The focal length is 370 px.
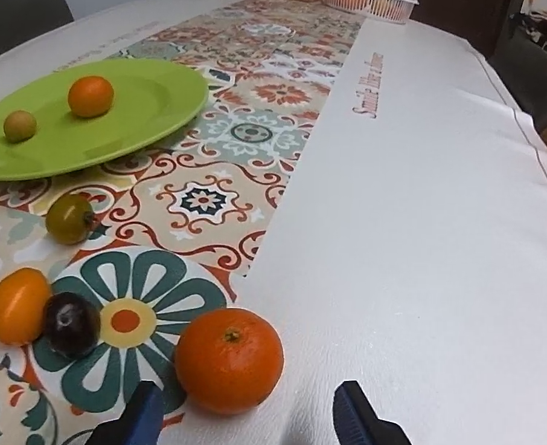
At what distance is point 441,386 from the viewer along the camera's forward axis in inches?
5.85

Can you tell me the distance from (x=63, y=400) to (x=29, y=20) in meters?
1.225

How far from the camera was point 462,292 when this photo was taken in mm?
193

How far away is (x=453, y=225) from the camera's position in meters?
0.235

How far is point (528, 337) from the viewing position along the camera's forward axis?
0.574 ft

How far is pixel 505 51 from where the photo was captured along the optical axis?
65.2 cm

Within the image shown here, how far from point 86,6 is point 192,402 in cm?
156.3

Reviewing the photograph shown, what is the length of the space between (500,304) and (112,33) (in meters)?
0.641

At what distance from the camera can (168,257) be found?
185 mm

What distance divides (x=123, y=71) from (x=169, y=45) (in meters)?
0.154

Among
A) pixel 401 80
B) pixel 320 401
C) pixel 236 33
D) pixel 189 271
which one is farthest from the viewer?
pixel 236 33

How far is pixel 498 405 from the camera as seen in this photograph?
0.468 ft

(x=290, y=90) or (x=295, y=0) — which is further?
(x=295, y=0)

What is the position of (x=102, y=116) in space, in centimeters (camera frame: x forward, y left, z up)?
(28.5, 14.1, 9.4)

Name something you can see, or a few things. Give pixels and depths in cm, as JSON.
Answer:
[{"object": "white tablecloth", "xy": [454, 234], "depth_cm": 22.9}, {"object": "big orange", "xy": [229, 360], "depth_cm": 11.8}]

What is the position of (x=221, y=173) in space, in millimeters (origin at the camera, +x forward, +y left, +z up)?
(242, 34, 32)

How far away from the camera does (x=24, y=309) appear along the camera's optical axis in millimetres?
127

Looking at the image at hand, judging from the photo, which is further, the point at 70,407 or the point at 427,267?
the point at 427,267
